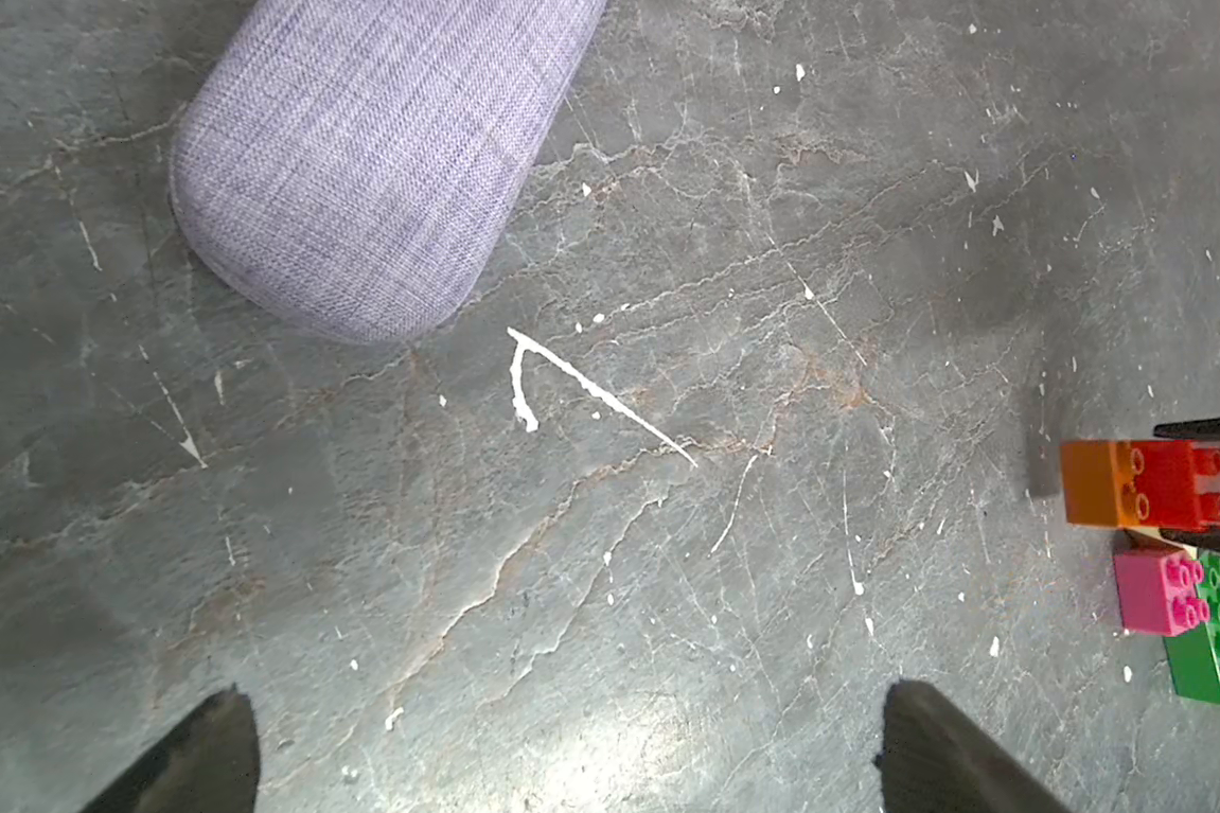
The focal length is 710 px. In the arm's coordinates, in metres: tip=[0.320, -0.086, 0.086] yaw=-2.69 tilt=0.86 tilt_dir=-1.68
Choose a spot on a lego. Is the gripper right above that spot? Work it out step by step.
Lego: pixel (1162, 576)
Where the gripper would land: (398, 650)
Offset right in the picture ≈ 0.348 m
Offset up in the picture ≈ -0.001 m
Picture right, in the arm's axes = (cos(yaw), sin(yaw)) = (cos(-2.69), sin(-2.69)) = (-0.900, -0.436)
Picture up, in the arm's axes = (-sin(yaw), cos(yaw)) = (0.436, -0.900)
Move = offset right * picture right + offset up * picture up = 0.348 * (-0.900, -0.436) + (-0.001) * (0.436, -0.900) = (-0.314, -0.151) m
Target = tip + move = (0.320, -0.086) + (-0.314, -0.151) = (0.006, -0.237) m
Length of the move = sqrt((-0.314)^2 + (-0.151)^2) = 0.348 m
Lined up (within 0.02 m)? 0.348 >= 0.02, so no
